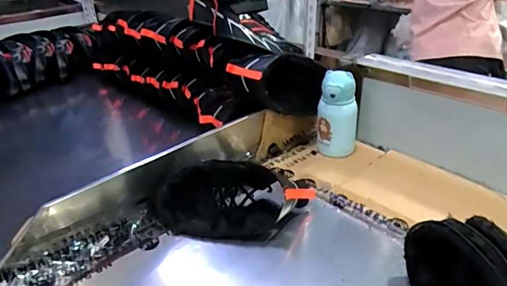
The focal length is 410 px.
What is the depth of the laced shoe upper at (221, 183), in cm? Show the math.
Opposite edges: (166, 180), (314, 185)
Actual span: about 24.3 cm
Apparent span = sqrt((314 - 166)^2 + (185 - 180)^2) = 148 px
Depth = focal length * actual span / apparent span = 410 * 24.3 / 148 = 67.3 cm
